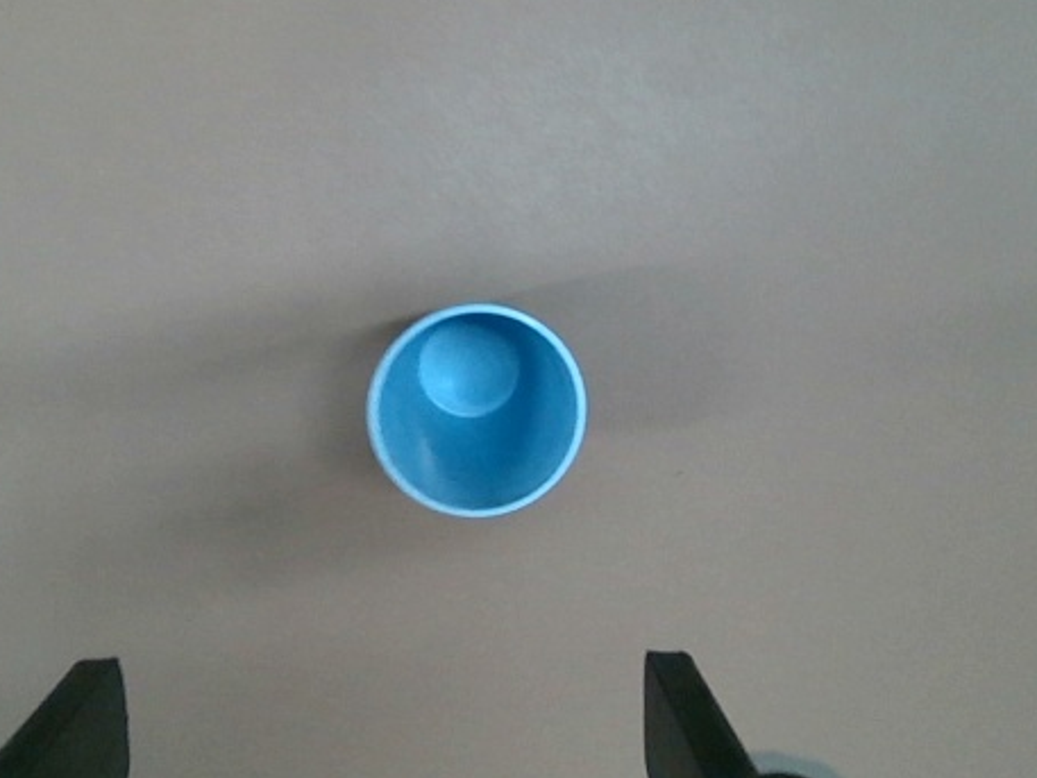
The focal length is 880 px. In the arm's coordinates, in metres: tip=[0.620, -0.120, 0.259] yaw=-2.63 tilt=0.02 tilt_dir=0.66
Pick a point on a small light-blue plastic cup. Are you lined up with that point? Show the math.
Small light-blue plastic cup: pixel (475, 398)
Spot straight below the gripper: (426, 414)
Error right in the image ≈ 0.022 m
Error up in the image ≈ 0.005 m
Image right, in the arm's axes = (cos(yaw), sin(yaw)) = (cos(-2.63), sin(-2.63)) = (-0.872, -0.490)
Image up, in the arm's axes = (-sin(yaw), cos(yaw)) = (0.490, -0.872)
Move = error right × image right + error up × image up = 0.022 × (-0.872, -0.490) + 0.005 × (0.490, -0.872) = (-0.017, -0.015) m
Goal = tip + move = (0.620, -0.120) + (-0.017, -0.015) = (0.603, -0.135) m
Distance to move = √((-0.017)² + (-0.015)²) = 0.023 m
Lined up (within 0.02 m)? 0.023 ≥ 0.02, so no
